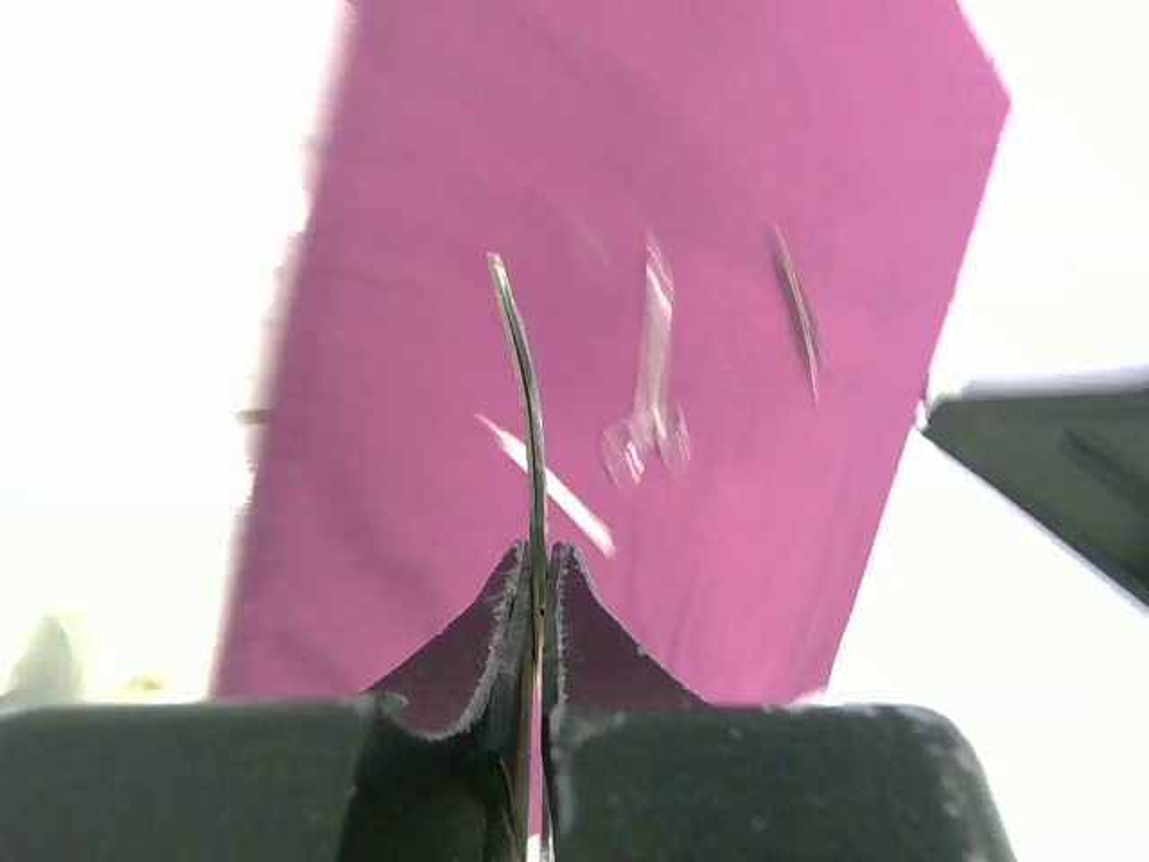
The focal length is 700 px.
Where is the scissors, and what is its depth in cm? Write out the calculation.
Position in the image: (656, 426)
Endpoints: (647, 243), (647, 460)
Size in the image = 460 - 243 = 217 px
Physical size ≈ 12.0 cm
Depth = focal length × physical size / size in the image = 700 × 12.0 / 217 = 38.7 cm
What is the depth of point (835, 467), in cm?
57.3
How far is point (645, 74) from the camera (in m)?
0.315
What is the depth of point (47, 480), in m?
0.206
